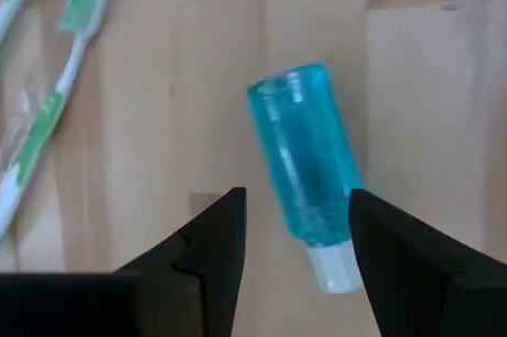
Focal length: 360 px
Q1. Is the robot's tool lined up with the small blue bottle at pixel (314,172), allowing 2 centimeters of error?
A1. yes

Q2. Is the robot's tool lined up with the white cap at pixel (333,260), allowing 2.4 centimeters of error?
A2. no

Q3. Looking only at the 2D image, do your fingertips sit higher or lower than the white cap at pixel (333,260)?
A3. In the 2D image, the fingertips appear higher than the white cap at pixel (333,260).

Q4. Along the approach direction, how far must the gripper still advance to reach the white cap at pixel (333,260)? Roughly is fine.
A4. 2 centimeters.

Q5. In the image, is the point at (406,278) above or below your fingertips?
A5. The point at (406,278) appears below the fingertips in the image.

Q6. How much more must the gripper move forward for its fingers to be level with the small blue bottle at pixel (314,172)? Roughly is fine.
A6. Around 2 centimeters forward.

